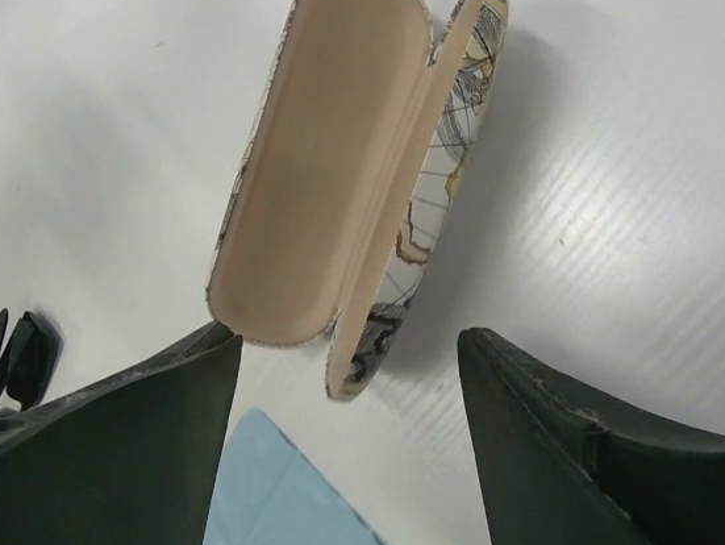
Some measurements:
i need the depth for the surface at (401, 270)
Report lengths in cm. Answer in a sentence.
From the viewpoint of this photo, the surface at (401, 270) is 17 centimetres away.
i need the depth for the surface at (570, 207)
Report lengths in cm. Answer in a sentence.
From the viewpoint of this photo, the surface at (570, 207) is 19 centimetres away.
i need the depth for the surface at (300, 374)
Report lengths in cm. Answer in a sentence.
From the viewpoint of this photo, the surface at (300, 374) is 25 centimetres away.
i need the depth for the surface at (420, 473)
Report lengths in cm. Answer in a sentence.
From the viewpoint of this photo, the surface at (420, 473) is 22 centimetres away.
